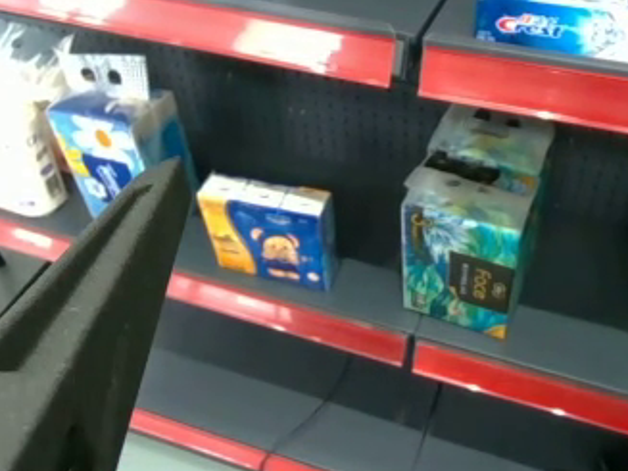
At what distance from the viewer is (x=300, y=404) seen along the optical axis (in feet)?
3.547

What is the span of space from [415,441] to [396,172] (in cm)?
43.9

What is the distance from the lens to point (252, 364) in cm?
115.0

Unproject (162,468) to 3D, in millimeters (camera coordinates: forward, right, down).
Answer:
(1128, -251, 395)

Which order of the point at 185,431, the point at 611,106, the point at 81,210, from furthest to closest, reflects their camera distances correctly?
the point at 185,431 → the point at 81,210 → the point at 611,106

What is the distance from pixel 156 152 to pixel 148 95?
0.244 ft

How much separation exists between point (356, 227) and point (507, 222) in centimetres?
30.4

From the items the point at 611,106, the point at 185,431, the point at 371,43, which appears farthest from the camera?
the point at 185,431

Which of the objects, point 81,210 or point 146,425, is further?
point 146,425

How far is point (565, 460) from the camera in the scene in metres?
0.983

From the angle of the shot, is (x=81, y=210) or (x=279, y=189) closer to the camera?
(x=279, y=189)

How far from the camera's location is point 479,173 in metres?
0.669

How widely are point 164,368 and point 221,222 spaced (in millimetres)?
480

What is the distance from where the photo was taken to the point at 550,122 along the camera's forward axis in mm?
753

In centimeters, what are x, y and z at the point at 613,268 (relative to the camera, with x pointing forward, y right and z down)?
(80.4, 40.5, 4.5)

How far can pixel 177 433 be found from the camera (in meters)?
1.078

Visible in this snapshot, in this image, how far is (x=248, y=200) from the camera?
746 mm

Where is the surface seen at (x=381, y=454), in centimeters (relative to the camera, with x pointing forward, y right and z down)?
(101.0, 11.2, 34.9)

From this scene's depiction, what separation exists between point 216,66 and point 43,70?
229 millimetres

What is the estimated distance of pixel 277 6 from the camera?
1.736 feet

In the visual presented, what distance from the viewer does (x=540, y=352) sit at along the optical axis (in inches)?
28.42

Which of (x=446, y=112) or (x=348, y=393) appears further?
(x=348, y=393)

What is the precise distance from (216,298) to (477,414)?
50.2 cm
